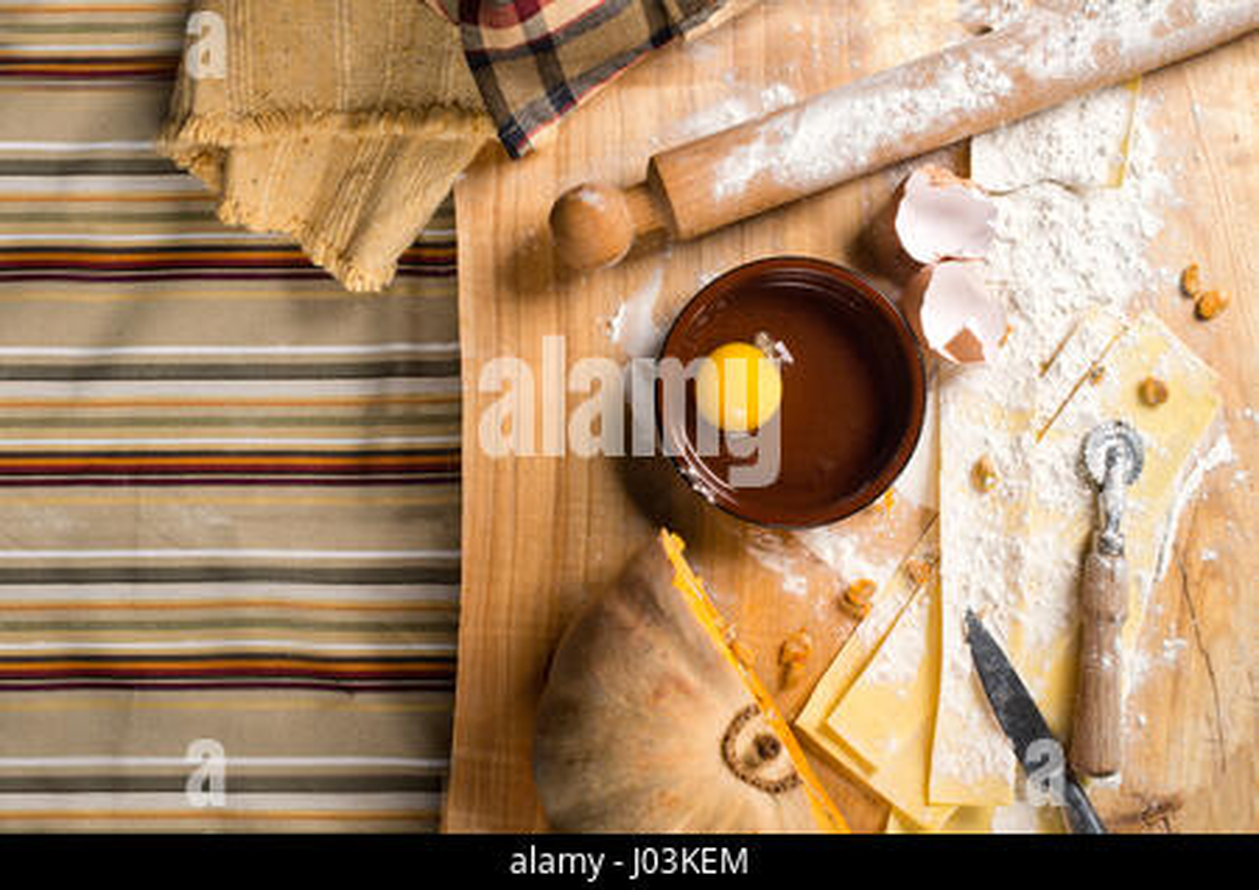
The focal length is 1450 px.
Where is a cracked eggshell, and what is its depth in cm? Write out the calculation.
Pixel: (933, 222)
Edge pixels: (874, 247), (991, 200)
Apparent span = √((991 − 874)² + (247 − 200)²) = 126 px
True span ≈ 6.2 cm
Depth = focal length × true span / apparent span = 1450 × 6.2 / 126 = 71.3 cm
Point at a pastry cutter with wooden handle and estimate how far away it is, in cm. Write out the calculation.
Pixel: (1103, 603)
Edge pixels: (1095, 773), (1114, 421)
Apparent span = √((1114 − 1095)² + (773 − 421)²) = 353 px
True span ≈ 17.1 cm
Depth = focal length × true span / apparent span = 1450 × 17.1 / 353 = 70.2 cm
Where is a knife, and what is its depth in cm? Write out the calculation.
Pixel: (1028, 726)
Edge pixels: (966, 611), (1089, 832)
Apparent span = √((1089 − 966)² + (832 − 611)²) = 253 px
True span ≈ 12.3 cm
Depth = focal length × true span / apparent span = 1450 × 12.3 / 253 = 70.5 cm
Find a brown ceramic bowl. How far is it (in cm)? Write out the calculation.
Pixel: (821, 390)
Edge pixels: (793, 258), (815, 524)
Apparent span = √((815 − 793)² + (524 − 258)²) = 267 px
True span ≈ 13.0 cm
Depth = focal length × true span / apparent span = 1450 × 13.0 / 267 = 70.6 cm
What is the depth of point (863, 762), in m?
0.711
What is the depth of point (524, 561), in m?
0.719
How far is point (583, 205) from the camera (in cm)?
68.4
